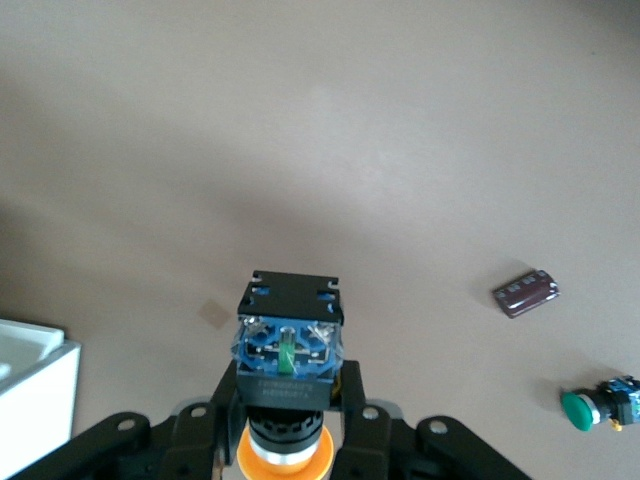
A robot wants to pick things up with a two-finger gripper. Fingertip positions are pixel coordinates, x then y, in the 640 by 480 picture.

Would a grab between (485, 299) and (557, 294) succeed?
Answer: Yes

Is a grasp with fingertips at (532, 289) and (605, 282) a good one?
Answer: No

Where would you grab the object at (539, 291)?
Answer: [[510, 270], [533, 311]]

